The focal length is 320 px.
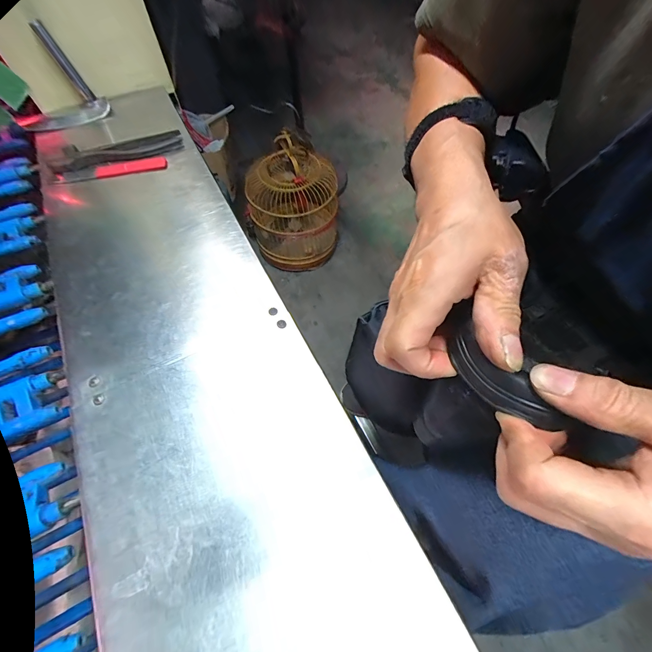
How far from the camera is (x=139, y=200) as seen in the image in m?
0.46

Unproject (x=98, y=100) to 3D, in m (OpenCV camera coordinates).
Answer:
(-0.411, -0.407, 0.572)

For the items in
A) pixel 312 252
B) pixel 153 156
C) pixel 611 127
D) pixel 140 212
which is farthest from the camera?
pixel 312 252

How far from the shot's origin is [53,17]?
1.680ft

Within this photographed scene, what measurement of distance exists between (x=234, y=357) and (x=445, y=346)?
0.714 feet

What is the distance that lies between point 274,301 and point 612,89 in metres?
0.31

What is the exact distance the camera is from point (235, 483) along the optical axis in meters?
0.28

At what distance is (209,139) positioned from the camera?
1.35 meters

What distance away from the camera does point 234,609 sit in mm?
229

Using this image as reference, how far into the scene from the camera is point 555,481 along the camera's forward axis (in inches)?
5.19

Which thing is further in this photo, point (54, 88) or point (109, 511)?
point (54, 88)

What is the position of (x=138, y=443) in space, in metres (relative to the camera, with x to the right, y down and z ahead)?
(-0.169, 0.107, 0.286)

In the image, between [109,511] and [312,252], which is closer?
[109,511]

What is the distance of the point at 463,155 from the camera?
21.3cm

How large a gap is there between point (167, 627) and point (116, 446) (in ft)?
0.47

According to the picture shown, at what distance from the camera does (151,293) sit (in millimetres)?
367

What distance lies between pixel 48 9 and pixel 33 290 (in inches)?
18.07

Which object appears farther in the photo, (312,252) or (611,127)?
(312,252)

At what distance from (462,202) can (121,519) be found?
1.138 ft

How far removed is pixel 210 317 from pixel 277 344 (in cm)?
8.2

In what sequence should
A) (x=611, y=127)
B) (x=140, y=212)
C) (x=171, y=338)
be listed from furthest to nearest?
(x=140, y=212) → (x=171, y=338) → (x=611, y=127)

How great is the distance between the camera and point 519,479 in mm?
140

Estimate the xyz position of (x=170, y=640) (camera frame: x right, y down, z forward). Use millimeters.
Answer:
(-109, 221, 222)
